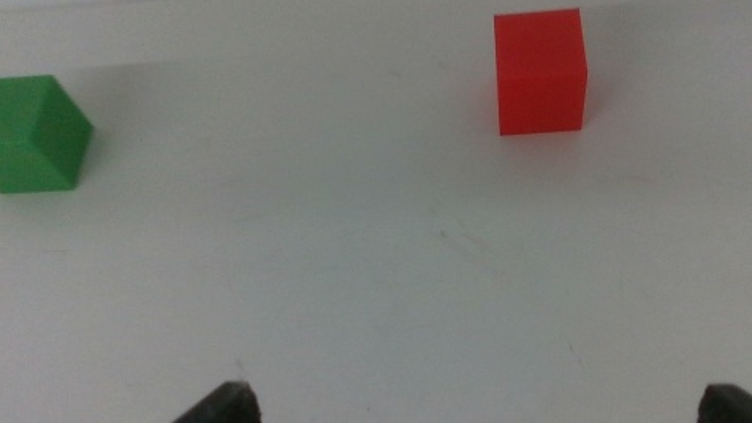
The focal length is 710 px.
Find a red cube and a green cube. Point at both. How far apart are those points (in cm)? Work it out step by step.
Red cube: at (540, 37), depth ≈ 40.7 cm
Green cube: at (22, 129), depth ≈ 41.6 cm
Gap across the image ≈ 30.3 cm
Depth gap = 41.6 - 40.7 = 0.9 cm
Straight-line distance = sqrt(gap across the image^2 + depth gap^2) = sqrt(30.3^2 + 0.9^2) = 30.3 cm
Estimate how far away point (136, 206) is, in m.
0.441
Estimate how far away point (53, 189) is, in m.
0.454
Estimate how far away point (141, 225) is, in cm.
43.3
